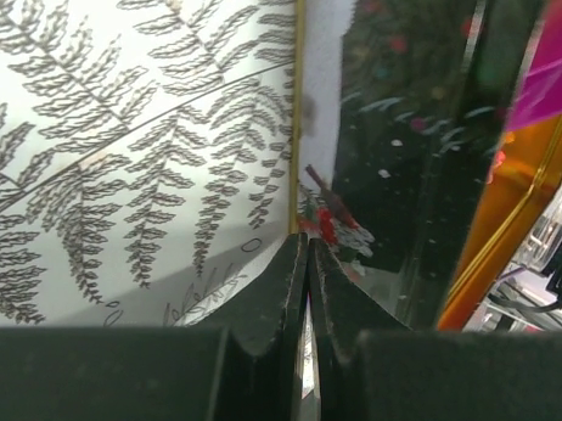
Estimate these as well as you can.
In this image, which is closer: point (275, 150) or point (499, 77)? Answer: Point (499, 77)
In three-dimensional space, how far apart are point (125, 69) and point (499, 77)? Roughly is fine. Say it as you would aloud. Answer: Sixty-eight millimetres
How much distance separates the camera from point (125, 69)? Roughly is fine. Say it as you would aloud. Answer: Eighty-seven millimetres
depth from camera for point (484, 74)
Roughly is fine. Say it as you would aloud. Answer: Eighty-five millimetres
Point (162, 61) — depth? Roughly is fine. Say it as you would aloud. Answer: Ninety-two millimetres
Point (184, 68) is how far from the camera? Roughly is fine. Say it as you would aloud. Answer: Ninety-seven millimetres
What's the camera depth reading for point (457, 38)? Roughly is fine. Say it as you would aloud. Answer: Eighty-five millimetres
